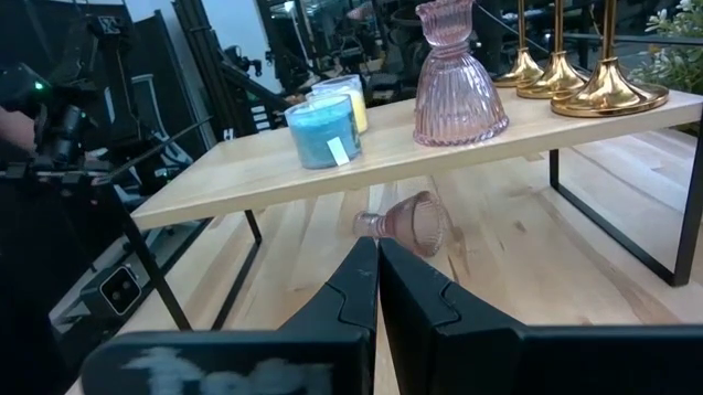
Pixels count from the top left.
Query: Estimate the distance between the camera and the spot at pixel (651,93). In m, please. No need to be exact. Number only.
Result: 0.23
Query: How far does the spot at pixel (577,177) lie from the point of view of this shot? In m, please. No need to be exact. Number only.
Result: 0.46
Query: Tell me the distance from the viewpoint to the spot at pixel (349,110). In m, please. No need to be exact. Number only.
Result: 0.26
